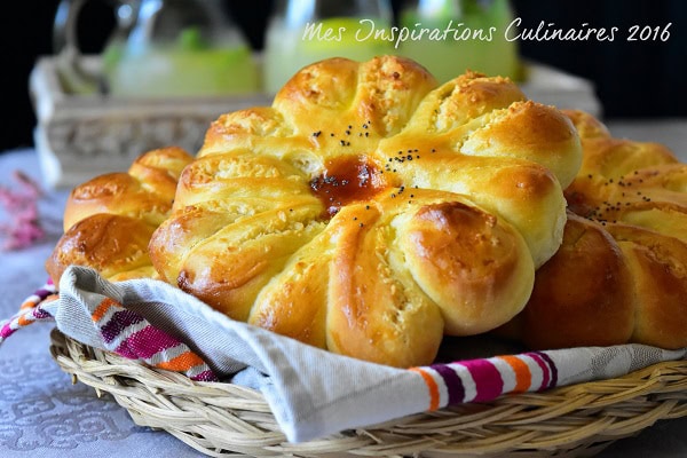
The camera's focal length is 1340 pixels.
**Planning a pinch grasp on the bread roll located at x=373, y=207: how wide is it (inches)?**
The bread roll located at x=373, y=207: about 5.6 in.

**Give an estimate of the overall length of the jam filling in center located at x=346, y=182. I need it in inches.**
Probably 0.9 in.

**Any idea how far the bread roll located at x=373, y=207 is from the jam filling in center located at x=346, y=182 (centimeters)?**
About 2.5 cm apart.

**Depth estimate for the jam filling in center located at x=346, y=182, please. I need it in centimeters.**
Close to 46.4 cm.

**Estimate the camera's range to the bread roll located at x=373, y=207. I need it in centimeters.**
The depth is 44.2 cm.

